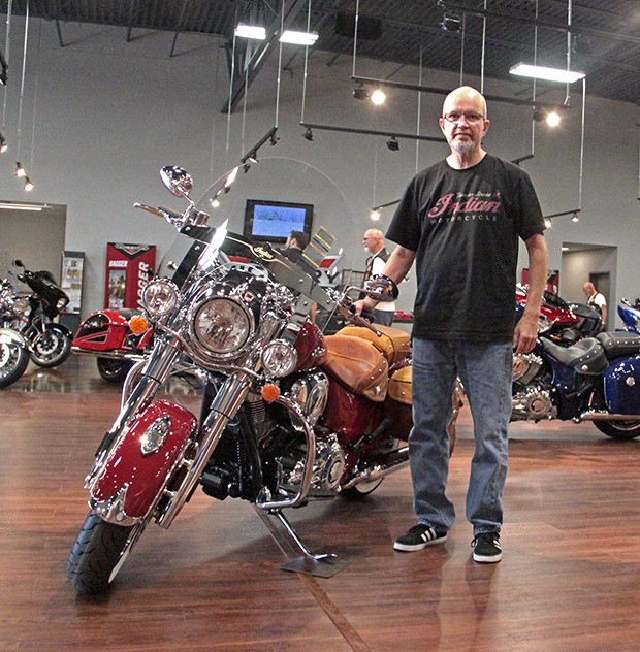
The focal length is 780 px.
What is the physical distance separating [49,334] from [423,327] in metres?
6.49

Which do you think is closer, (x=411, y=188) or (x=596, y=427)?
(x=411, y=188)

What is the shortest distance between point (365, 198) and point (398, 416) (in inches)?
437

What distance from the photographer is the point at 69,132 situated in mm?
12289

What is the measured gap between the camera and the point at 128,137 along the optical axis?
41.0 feet

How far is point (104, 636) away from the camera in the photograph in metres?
1.70

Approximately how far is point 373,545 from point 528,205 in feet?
3.88

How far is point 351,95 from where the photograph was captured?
13.4m

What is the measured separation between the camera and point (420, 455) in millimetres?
2494

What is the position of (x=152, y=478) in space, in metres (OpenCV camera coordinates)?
(-0.40, 0.36, 1.85)

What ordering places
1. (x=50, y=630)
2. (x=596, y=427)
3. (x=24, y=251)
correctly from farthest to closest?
(x=24, y=251)
(x=596, y=427)
(x=50, y=630)

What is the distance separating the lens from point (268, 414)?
90.3 inches

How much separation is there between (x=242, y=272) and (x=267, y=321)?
0.51 feet

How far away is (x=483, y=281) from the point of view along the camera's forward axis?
7.82ft

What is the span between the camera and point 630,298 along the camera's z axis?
588 inches

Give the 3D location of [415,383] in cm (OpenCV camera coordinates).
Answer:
(31, 19, 251)

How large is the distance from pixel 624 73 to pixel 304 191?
1242cm

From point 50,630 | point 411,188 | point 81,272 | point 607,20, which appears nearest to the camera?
point 50,630

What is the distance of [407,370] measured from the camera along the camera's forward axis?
2.79m

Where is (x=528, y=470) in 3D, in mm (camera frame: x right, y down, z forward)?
(1042, 726, 3885)

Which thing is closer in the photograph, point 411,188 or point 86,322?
point 411,188

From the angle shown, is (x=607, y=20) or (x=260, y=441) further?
(x=607, y=20)

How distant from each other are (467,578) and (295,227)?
3.75ft
